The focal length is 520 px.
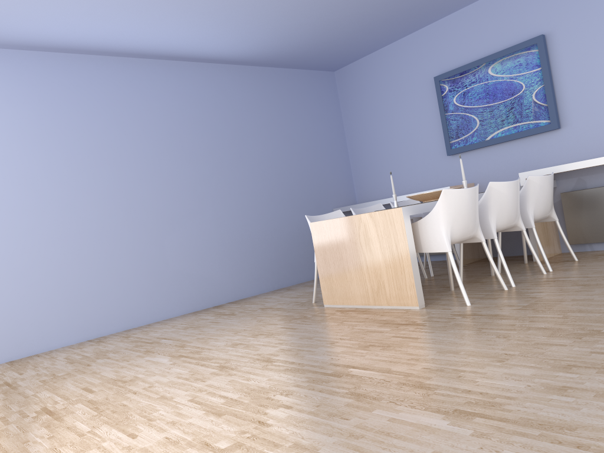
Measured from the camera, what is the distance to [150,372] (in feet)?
10.3

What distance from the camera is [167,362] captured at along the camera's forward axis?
10.9ft

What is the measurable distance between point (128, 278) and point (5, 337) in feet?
3.78

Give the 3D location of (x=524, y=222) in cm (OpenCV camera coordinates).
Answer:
(185, -4, 435)

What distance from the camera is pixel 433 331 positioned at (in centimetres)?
296

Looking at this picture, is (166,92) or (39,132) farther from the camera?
(166,92)

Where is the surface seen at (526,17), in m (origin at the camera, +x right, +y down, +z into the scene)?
(2.19, -2.03, 5.10)

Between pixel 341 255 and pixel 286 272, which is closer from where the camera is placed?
pixel 341 255

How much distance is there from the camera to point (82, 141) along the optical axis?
4967mm

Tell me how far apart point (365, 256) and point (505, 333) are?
144 centimetres

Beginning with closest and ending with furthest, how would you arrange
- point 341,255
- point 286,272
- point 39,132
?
point 341,255
point 39,132
point 286,272

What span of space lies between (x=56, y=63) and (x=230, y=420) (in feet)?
13.6

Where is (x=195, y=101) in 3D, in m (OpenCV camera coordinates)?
(-1.18, -1.38, 5.78)

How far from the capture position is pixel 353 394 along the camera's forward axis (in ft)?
7.03

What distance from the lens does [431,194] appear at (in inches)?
176

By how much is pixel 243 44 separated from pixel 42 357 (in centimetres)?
359

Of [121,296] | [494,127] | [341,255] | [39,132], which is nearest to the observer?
[341,255]

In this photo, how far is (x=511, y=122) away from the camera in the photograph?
17.3 feet

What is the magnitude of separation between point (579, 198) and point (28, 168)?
16.5 ft

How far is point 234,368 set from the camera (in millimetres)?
2884

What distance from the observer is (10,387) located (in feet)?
11.2

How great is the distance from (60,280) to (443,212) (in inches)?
134

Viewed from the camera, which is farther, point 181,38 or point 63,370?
point 181,38
